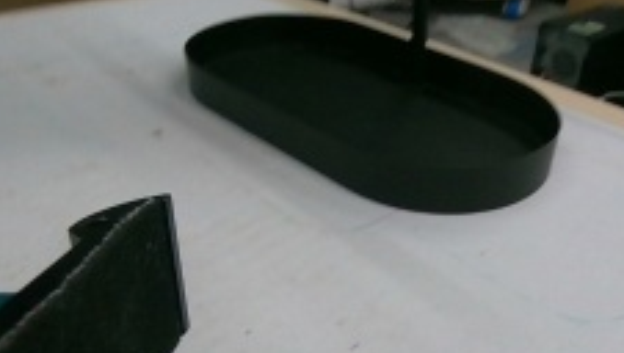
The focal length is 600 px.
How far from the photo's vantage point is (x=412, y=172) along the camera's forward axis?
312mm

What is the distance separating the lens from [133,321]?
8.0 centimetres

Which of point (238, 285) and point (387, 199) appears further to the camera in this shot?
point (387, 199)

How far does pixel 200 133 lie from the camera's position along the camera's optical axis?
15.95 inches

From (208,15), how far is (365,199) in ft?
1.20

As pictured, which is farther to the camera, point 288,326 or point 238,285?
point 238,285

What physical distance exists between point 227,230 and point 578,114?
10.78 inches

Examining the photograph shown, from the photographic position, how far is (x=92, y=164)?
375mm

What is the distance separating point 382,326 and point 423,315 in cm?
2.0

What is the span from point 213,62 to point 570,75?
1.32 metres

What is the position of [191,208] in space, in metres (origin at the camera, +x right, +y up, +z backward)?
(-0.062, -0.017, -0.333)

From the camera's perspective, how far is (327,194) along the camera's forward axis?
340mm

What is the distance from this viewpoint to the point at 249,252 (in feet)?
0.98

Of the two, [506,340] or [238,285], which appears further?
[238,285]

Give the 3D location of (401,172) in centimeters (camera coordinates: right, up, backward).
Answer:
(4.8, 0.2, -31.5)

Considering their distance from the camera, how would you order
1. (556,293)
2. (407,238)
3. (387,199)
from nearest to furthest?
(556,293)
(407,238)
(387,199)

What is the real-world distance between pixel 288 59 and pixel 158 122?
140 millimetres

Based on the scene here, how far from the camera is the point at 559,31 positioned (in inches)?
60.81

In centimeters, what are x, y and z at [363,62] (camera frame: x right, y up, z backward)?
(4.4, 9.6, -50.5)

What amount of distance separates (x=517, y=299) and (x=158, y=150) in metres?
0.23

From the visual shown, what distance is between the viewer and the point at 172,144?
0.39 meters

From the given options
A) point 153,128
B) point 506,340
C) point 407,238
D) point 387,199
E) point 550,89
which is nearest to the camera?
point 506,340

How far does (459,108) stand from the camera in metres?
0.43
